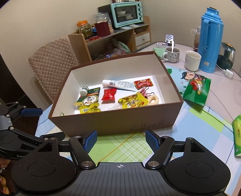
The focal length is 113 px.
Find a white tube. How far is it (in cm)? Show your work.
Location: (118, 84)
Edges: (102, 82), (134, 87)
Span in pixels = √((134 − 102)² + (87 − 82)²) = 32 px
Actual span ≈ 13.1 cm
Distance from the camera = focal length × actual span ÷ span in pixels = 113 × 13.1 ÷ 32 = 46.3 cm
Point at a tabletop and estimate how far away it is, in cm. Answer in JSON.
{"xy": [125, 149], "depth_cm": 29.4}
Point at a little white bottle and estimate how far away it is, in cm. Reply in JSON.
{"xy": [84, 90], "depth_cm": 43.2}
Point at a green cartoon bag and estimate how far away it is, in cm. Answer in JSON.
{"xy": [197, 89], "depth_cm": 30.5}
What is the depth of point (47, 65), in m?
0.793
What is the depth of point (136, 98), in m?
0.358
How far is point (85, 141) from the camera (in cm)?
9.7
